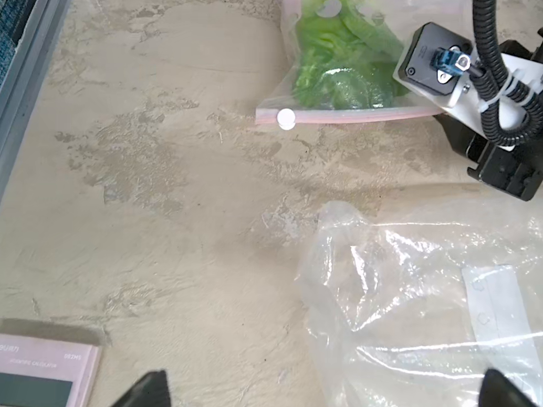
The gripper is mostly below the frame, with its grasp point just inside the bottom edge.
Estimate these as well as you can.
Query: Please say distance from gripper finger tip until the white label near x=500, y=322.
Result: 272 millimetres
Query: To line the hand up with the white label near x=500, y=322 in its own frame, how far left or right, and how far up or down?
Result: 155 millimetres to the right, then 152 millimetres down
